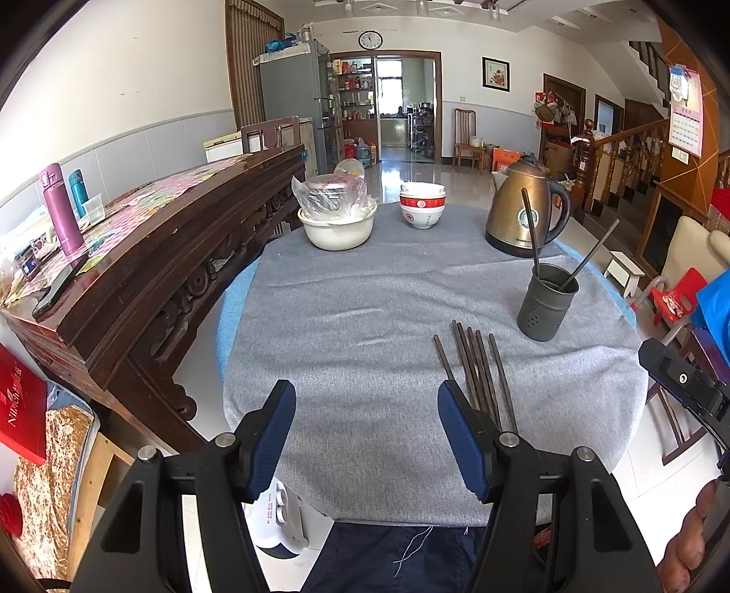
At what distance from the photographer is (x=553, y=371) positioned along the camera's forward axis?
0.334 meters

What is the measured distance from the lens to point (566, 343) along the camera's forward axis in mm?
374

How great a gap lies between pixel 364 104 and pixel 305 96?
1.979m

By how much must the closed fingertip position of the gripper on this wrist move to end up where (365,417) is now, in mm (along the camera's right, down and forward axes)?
(2, 85, 181)

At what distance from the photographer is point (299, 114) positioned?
229.0 cm

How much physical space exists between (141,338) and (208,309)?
18.1cm

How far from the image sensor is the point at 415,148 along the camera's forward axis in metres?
4.312

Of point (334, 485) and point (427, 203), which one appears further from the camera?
point (427, 203)

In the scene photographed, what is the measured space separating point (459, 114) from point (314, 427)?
484.0 centimetres

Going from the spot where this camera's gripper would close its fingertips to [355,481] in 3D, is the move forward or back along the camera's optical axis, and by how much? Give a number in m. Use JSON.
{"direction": "forward", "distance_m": 0.117}

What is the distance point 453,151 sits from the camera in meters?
3.950

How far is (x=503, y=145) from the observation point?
3.708 m

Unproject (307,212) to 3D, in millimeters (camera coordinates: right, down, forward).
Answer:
(-123, -219, 573)

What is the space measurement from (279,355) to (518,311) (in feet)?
1.311

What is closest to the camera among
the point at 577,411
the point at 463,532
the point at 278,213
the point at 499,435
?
the point at 499,435

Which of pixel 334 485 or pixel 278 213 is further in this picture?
pixel 278 213

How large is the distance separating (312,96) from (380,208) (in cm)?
237.4

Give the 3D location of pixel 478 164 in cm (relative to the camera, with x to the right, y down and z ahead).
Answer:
(185.9, -242.0, 382.0)

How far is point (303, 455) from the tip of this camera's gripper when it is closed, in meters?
0.195

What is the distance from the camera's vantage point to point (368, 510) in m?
0.219

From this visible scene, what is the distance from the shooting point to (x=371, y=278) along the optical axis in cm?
52.4

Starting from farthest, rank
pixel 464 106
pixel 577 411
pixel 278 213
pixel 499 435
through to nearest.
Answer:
pixel 464 106, pixel 278 213, pixel 577 411, pixel 499 435

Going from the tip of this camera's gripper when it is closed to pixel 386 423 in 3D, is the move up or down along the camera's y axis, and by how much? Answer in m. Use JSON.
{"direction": "down", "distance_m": 0.090}

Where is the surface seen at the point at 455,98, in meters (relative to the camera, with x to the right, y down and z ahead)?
(1.459, -3.458, 3.349)

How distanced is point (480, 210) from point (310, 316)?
666 mm

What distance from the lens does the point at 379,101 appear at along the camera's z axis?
359.3 centimetres

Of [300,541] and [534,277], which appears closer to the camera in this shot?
[534,277]
